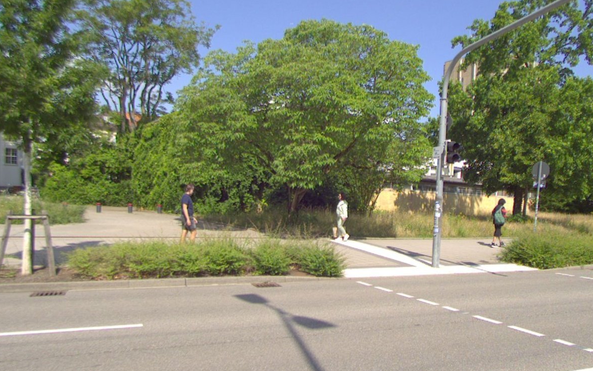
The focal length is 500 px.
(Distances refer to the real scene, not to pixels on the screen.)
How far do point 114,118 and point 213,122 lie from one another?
22.4 meters

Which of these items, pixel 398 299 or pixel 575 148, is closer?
pixel 398 299

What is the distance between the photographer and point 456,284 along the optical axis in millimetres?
10071

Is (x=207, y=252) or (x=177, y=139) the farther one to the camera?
(x=177, y=139)

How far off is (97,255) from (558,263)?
38.5 ft

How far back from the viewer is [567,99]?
24.1m

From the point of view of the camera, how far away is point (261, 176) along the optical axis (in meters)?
28.6

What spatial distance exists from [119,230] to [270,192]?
10.9 metres

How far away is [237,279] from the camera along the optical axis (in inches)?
382

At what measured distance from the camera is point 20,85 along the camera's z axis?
8.74 m

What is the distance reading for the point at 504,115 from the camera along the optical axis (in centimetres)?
2617

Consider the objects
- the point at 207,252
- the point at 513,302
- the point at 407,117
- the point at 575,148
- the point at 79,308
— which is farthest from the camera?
the point at 575,148

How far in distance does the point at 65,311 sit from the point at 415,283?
644 cm

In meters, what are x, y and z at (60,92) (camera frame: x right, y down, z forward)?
(-4.35, -1.65, 9.54)

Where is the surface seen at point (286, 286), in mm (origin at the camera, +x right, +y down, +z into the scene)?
(-175, 1837, 9289)

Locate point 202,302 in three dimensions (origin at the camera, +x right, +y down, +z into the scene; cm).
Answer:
(-145, 174, 765)

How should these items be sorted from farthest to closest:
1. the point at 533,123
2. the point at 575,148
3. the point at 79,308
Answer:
the point at 533,123
the point at 575,148
the point at 79,308

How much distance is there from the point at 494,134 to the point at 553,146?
348 cm

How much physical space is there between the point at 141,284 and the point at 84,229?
9.24m

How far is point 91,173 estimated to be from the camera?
3947 cm

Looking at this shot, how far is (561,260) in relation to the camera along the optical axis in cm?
1363

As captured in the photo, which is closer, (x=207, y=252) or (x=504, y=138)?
(x=207, y=252)

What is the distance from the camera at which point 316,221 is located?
2110 centimetres
